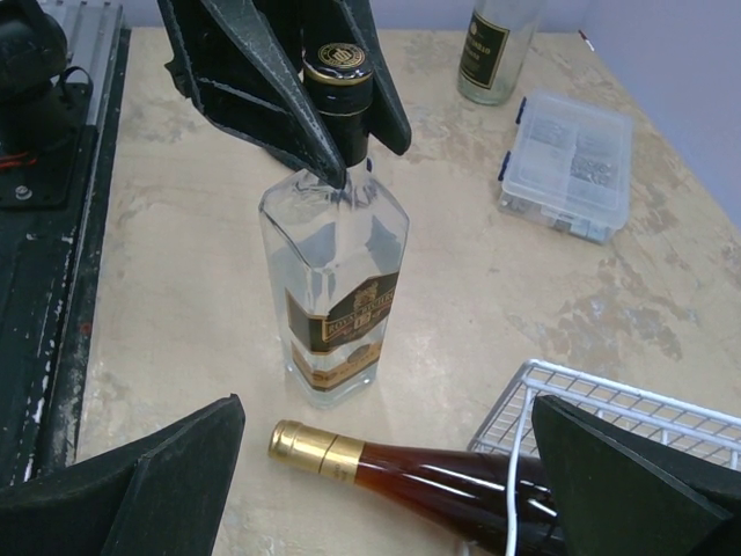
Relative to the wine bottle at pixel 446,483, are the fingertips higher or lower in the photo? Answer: higher
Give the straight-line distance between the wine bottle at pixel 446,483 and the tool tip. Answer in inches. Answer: 7.9 inches
